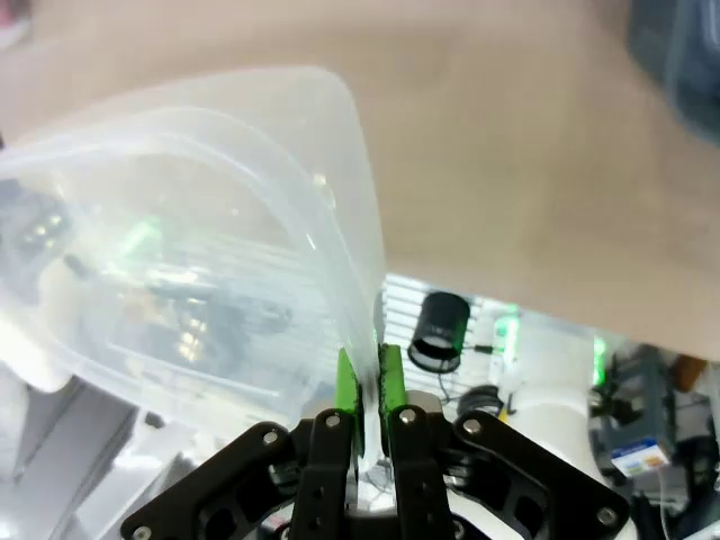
The depth of the spot at [554, 431] is 41.5 centimetres.
Measured from the camera, the spot at [380, 188] is 37.3 centimetres away.
The straight-line distance between the spot at [377, 77] and the spot at [380, 188] is 10.6 centimetres.
